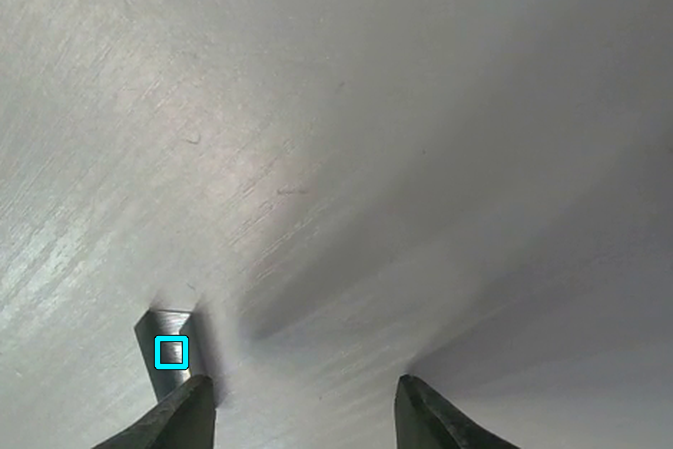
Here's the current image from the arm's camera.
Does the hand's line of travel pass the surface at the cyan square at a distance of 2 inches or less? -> yes
